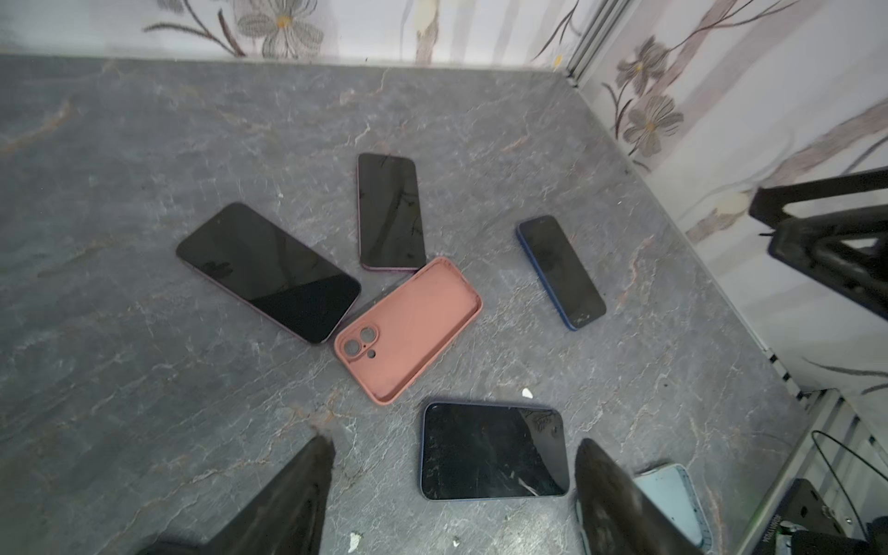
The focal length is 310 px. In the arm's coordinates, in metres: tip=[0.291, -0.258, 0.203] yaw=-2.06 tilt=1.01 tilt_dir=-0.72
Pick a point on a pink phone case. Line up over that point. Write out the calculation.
Pink phone case: pixel (417, 320)
Where the gripper would land: (371, 455)
Gap right in the picture ≈ 0.033 m
Gap up in the picture ≈ 0.113 m
Picture right, in the arm's axes = (cos(yaw), sin(yaw)) = (cos(-2.06), sin(-2.06)) = (-0.470, -0.883)
Picture up, in the arm's axes = (-sin(yaw), cos(yaw)) = (0.883, -0.470)
Move = gap right × picture right + gap up × picture up = 0.033 × (-0.470, -0.883) + 0.113 × (0.883, -0.470) = (0.084, -0.082) m
Goal = tip + move = (0.291, -0.258) + (0.084, -0.082) = (0.375, -0.340) m
Distance to move = √(0.084² + (-0.082)²) = 0.117 m
Lined up before moving (within 0.02 m)? 0.117 ≥ 0.02, so no
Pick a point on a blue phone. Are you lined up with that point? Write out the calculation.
Blue phone: pixel (565, 278)
Where the gripper would land: (371, 455)
Gap right in the picture ≈ 0.221 m
Gap up in the picture ≈ 0.185 m
Picture right, in the arm's axes = (cos(yaw), sin(yaw)) = (cos(-2.06), sin(-2.06)) = (-0.470, -0.883)
Picture up, in the arm's axes = (-sin(yaw), cos(yaw)) = (0.883, -0.470)
Move = gap right × picture right + gap up × picture up = 0.221 × (-0.470, -0.883) + 0.185 × (0.883, -0.470) = (0.059, -0.282) m
Goal = tip + move = (0.291, -0.258) + (0.059, -0.282) = (0.350, -0.540) m
Distance to move = √(0.059² + (-0.282)²) = 0.288 m
Lined up (within 0.02 m)? 0.288 ≥ 0.02, so no
